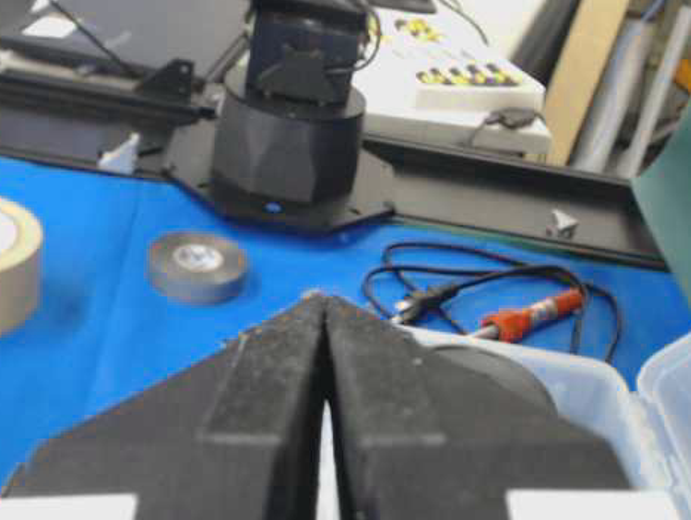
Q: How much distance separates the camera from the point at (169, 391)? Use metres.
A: 0.112 m.
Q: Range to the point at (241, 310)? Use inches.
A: 25.9 in.
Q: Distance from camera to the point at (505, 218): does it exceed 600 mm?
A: Yes.
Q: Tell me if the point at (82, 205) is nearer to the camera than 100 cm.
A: Yes.
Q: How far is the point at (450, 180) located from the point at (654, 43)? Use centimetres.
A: 185.8 cm.
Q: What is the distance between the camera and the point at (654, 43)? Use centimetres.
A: 255.9 cm.
